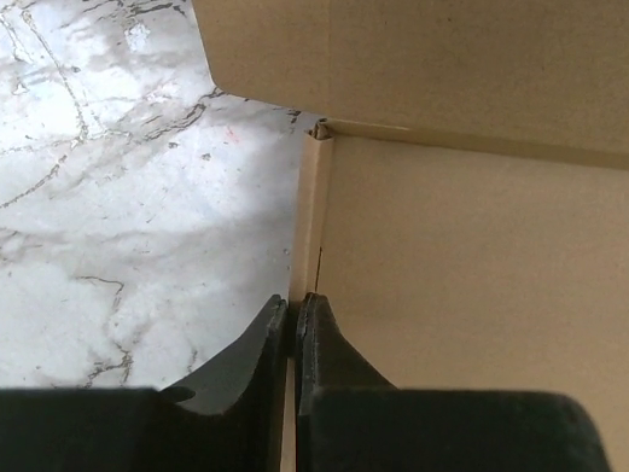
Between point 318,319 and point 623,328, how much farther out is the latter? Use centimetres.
~4.1 centimetres
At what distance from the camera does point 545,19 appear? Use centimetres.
~8.7 centimetres
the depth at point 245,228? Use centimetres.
~16.3 centimetres
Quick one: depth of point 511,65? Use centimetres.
~9.4 centimetres
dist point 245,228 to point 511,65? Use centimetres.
~9.8 centimetres
